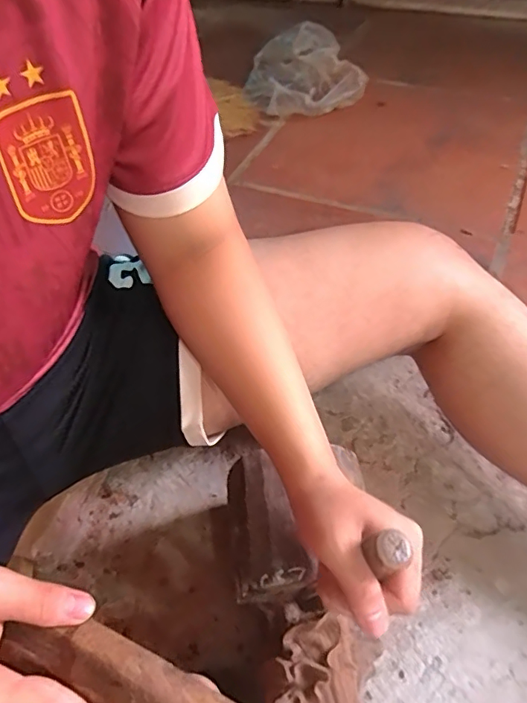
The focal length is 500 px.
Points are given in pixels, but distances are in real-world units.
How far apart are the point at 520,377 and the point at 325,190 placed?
0.578 meters

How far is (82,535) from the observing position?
0.544 metres

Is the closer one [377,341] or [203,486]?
[377,341]

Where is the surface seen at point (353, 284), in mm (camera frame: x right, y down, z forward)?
(88, -65, 483)

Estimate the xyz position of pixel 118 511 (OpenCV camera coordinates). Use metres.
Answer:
(-0.163, 0.180, 0.561)

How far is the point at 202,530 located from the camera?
1.759 ft

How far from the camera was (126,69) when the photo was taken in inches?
10.73

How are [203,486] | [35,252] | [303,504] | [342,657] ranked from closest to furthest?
1. [35,252]
2. [303,504]
3. [342,657]
4. [203,486]

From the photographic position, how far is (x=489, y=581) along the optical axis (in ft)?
1.586

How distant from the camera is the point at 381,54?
1405mm

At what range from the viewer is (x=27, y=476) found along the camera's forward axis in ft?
1.356

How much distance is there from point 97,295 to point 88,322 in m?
0.032

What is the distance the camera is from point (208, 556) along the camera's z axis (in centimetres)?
51.5

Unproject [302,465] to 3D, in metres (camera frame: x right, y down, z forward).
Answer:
(0.028, 0.083, 0.361)

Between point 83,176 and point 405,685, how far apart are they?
1.555 feet

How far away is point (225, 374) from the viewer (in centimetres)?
40.3

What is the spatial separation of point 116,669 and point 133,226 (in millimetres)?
310

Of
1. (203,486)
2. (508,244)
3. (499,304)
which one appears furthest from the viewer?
(508,244)

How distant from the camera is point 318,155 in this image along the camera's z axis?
1.006m

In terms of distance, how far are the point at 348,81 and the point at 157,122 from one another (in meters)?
0.860

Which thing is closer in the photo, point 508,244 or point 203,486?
point 203,486

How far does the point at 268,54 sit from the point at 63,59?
3.286 ft

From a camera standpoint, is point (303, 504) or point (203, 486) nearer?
point (303, 504)
